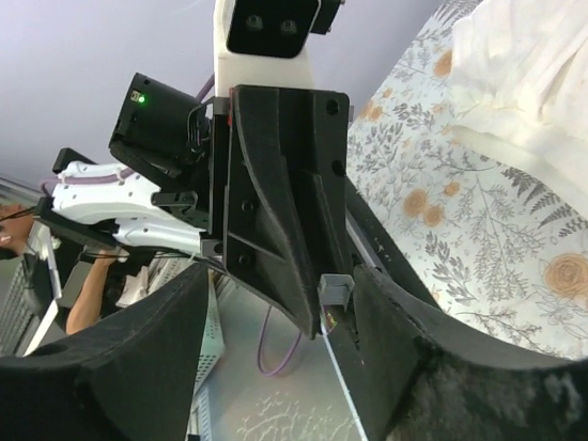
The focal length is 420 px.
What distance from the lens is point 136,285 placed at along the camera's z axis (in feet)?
4.669

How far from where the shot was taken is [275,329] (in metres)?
0.717

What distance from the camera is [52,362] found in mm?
60

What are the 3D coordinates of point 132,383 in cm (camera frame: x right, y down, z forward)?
(-2.9, 2.9, 7.4)

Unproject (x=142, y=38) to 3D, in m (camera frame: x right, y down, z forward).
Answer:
(-0.238, -0.285, 0.646)

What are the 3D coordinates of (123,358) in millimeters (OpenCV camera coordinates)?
(-29, 23, 70)

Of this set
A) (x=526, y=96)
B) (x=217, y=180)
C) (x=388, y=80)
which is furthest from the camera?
(x=388, y=80)

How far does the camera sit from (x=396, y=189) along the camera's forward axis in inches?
23.49

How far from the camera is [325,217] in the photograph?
0.196 m

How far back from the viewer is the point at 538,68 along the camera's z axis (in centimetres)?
40.7

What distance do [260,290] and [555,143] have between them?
330 mm

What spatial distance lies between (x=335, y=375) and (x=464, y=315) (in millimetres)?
201

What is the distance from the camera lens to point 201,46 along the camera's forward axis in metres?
0.672

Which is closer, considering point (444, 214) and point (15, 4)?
point (444, 214)

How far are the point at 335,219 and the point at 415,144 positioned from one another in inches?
17.41

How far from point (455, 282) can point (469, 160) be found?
0.495ft

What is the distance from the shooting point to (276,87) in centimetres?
21.0

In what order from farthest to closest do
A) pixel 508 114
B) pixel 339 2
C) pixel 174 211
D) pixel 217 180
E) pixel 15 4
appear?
pixel 15 4
pixel 508 114
pixel 174 211
pixel 217 180
pixel 339 2

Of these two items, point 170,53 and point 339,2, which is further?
point 170,53

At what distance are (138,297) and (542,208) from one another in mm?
1245

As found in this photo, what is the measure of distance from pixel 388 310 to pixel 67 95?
72.6 centimetres

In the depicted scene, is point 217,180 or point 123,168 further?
point 123,168

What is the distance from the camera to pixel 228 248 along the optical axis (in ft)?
0.722
